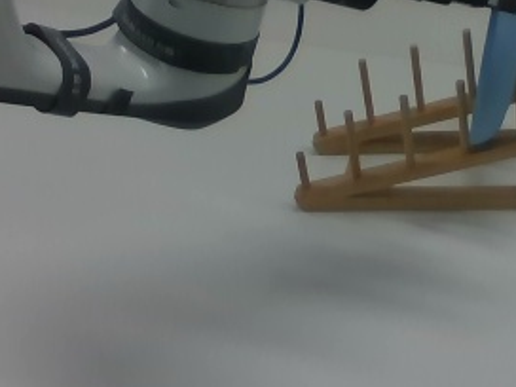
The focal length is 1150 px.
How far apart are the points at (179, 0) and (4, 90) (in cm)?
13.5
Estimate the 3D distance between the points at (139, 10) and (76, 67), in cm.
7.0
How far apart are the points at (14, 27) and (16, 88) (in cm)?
4.8
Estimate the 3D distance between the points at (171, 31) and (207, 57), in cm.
3.1
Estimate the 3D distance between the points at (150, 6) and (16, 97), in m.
0.12
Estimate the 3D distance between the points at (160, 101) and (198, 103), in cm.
2.7
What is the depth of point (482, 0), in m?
0.91
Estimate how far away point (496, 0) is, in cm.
93.4
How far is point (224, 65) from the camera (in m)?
0.81
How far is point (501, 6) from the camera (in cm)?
94.4
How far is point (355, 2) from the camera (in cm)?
92.7
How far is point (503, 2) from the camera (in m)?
0.94
